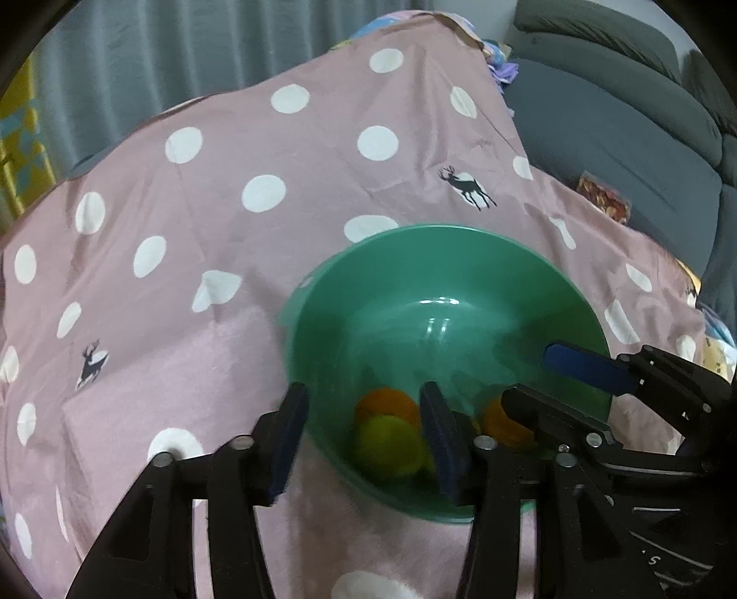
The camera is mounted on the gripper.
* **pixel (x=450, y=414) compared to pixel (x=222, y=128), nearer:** pixel (x=450, y=414)
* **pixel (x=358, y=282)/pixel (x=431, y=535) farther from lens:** pixel (x=358, y=282)
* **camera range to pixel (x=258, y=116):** 36.9 cm
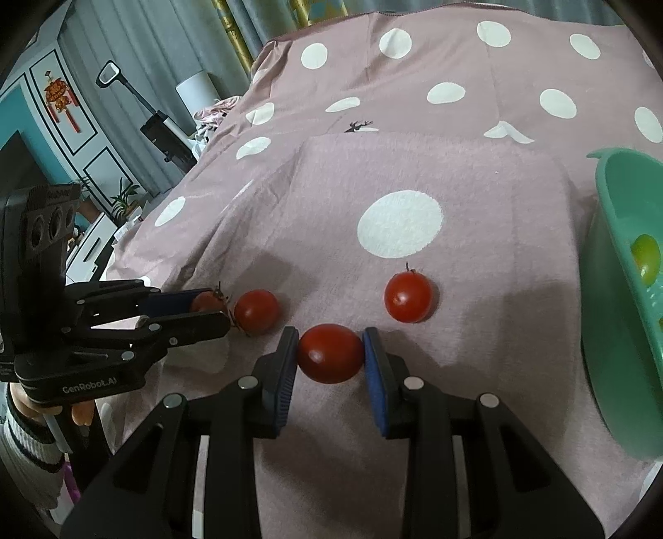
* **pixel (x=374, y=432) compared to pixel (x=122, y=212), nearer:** pixel (x=374, y=432)
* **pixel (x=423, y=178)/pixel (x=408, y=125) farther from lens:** pixel (x=408, y=125)
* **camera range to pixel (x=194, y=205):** 34.2 cm
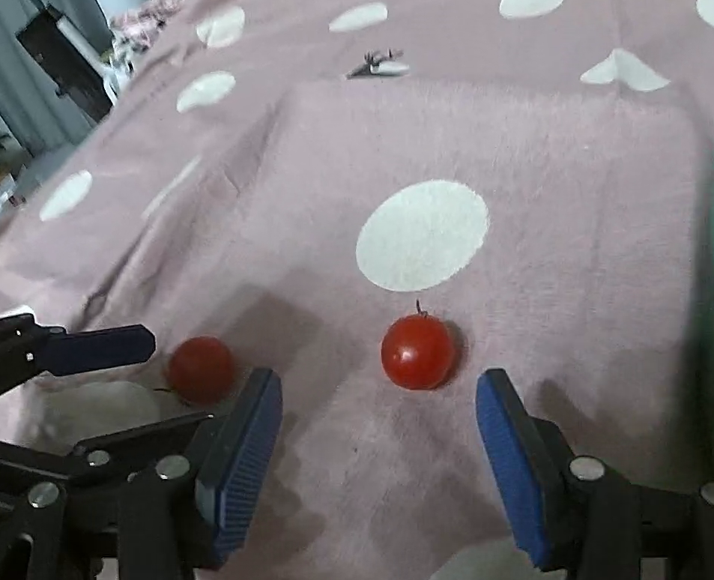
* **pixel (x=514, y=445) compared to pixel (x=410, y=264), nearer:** pixel (x=514, y=445)
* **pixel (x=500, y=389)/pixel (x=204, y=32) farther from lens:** pixel (x=204, y=32)
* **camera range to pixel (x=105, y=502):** 6.9 cm
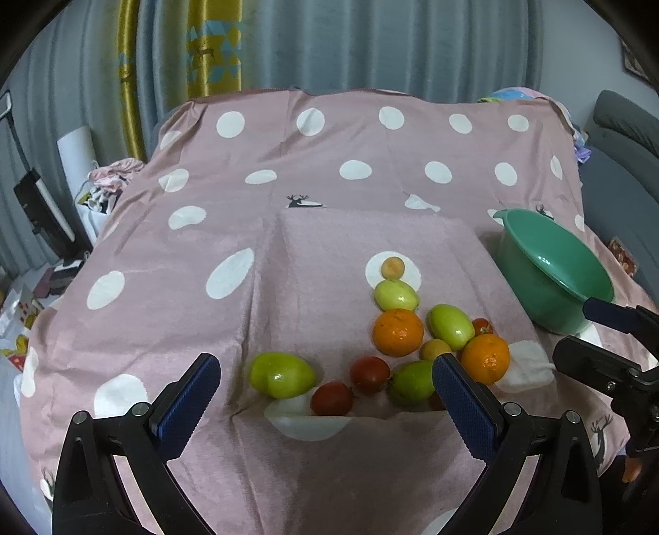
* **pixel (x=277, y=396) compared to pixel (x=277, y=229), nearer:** pixel (x=277, y=396)
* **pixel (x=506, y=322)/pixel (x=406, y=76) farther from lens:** pixel (x=406, y=76)
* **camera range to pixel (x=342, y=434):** 13.8 cm
